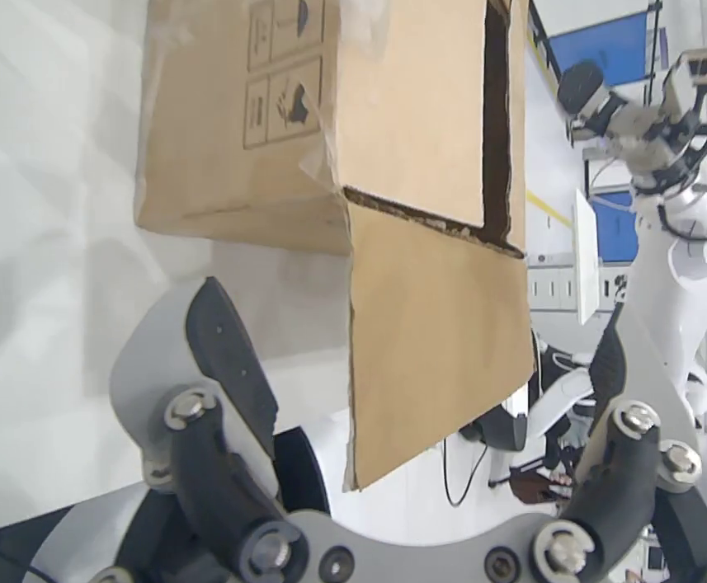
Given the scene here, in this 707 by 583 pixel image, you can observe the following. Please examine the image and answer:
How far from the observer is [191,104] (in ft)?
0.738

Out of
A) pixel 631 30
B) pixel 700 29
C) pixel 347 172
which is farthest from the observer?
pixel 700 29

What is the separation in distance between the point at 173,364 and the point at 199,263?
21.6cm

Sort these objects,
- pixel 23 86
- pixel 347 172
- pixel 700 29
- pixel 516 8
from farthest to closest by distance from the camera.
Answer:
pixel 700 29 → pixel 516 8 → pixel 23 86 → pixel 347 172

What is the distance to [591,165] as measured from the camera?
608.8 cm

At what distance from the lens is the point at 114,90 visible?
0.819 feet

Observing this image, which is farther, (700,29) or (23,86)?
(700,29)

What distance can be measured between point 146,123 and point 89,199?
0.190 ft

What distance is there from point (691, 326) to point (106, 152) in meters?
0.597

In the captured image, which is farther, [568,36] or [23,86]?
[568,36]

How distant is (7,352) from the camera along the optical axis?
21.4 centimetres

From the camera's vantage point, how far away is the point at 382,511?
4.891 feet

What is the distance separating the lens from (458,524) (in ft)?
6.539

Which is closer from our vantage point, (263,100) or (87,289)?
(263,100)

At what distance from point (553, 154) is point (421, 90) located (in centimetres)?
480.6

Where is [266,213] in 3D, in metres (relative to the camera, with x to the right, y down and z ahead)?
(-0.043, -0.039, 0.205)

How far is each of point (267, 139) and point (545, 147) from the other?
444.7 centimetres

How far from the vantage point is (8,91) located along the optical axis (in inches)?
8.32

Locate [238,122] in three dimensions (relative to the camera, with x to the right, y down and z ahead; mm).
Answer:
(-56, -82, 200)

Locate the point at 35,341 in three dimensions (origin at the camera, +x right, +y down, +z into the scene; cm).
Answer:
(-16.2, 2.6, 22.3)

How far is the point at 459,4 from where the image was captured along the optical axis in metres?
0.230

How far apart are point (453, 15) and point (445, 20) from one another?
0.011 meters

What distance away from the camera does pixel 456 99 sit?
0.751 feet
